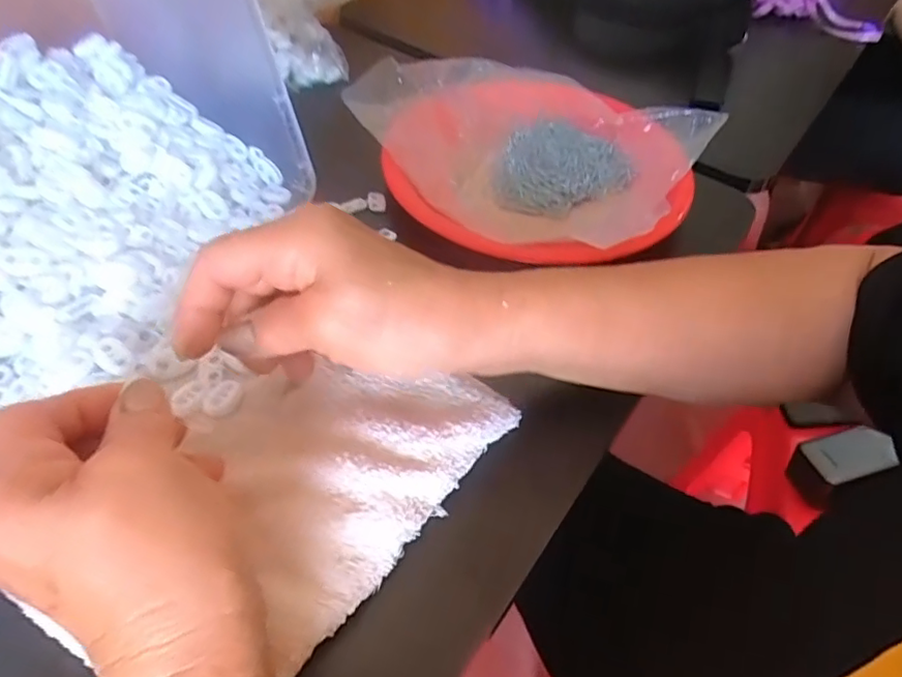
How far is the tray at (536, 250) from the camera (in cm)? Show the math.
Opposite edges: (437, 235), (691, 172)
Physical size ≈ 20.3 cm
Size in the image = √((691 - 437)² + (235 - 172)²) = 262 px
Focal length ≈ 610 px
Depth = focal length × physical size / size in the image = 610 × 20.3 / 262 = 47.3 cm
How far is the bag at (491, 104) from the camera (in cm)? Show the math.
Opposite edges: (342, 92), (686, 173)
Physical size ≈ 27.2 cm
Size in the image = √((686 - 342)² + (173 - 92)²) = 353 px
Depth = focal length × physical size / size in the image = 610 × 27.2 / 353 = 47.0 cm
